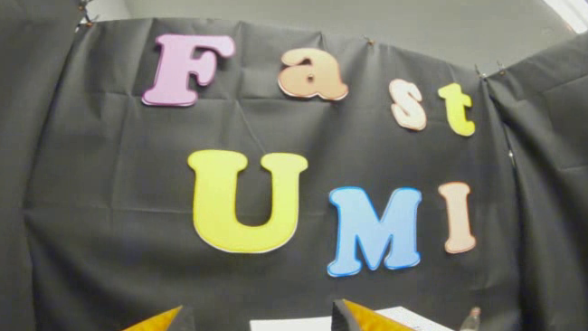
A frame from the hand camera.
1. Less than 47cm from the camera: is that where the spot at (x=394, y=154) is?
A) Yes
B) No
B
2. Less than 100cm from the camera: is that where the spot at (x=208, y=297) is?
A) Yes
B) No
A
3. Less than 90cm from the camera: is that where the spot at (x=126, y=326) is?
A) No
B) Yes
B
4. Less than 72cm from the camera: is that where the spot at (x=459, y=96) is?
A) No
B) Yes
A
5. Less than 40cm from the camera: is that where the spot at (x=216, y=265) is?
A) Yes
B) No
B
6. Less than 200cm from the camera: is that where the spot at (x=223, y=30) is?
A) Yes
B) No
A
